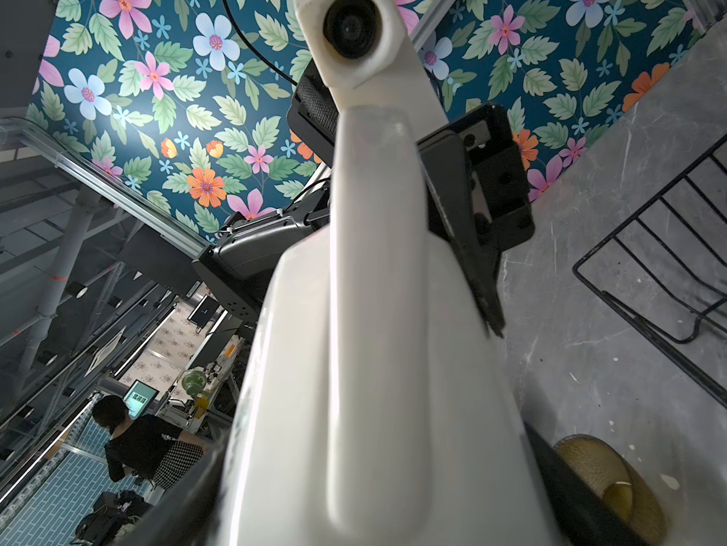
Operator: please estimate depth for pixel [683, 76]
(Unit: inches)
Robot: 19.0
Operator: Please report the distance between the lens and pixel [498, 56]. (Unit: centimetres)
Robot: 58.7
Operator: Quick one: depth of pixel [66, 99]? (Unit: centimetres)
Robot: 66.2
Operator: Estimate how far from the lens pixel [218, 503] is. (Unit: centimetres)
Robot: 7.0
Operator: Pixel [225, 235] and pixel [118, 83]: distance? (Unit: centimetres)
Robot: 55.5
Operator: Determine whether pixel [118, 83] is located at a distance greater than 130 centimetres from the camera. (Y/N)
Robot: N
